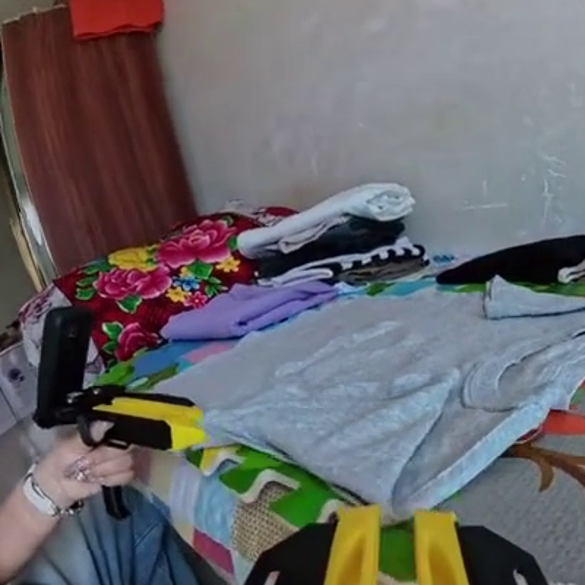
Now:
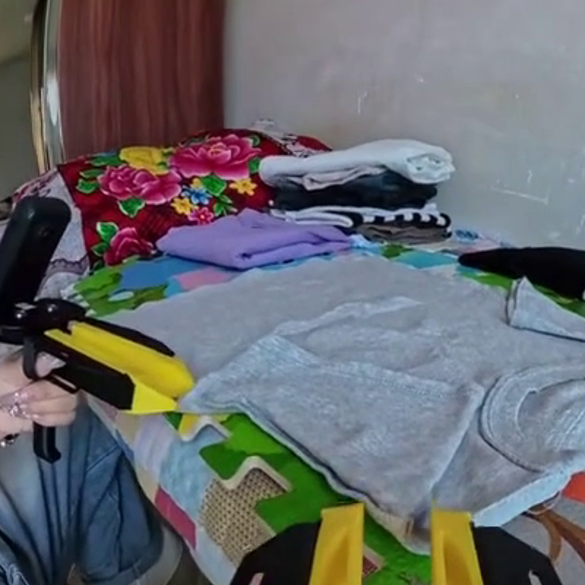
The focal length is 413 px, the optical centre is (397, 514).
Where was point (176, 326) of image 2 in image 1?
[191, 389]
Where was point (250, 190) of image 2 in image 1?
[235, 267]
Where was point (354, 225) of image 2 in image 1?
[335, 275]
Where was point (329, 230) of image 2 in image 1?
[314, 284]
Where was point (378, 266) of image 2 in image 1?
[363, 304]
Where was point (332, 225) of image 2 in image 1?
[316, 280]
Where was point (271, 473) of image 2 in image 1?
[283, 480]
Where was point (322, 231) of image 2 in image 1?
[308, 287]
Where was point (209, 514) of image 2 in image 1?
[240, 536]
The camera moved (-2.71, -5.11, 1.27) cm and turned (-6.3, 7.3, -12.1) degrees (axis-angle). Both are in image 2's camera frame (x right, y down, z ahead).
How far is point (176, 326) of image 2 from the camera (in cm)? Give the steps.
In image 1: (191, 389)
Lens distortion: too large to triangulate
Depth: about 45.1 cm
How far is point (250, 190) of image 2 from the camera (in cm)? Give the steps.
In image 1: (235, 267)
Lens distortion: too large to triangulate
Depth: about 90.4 cm
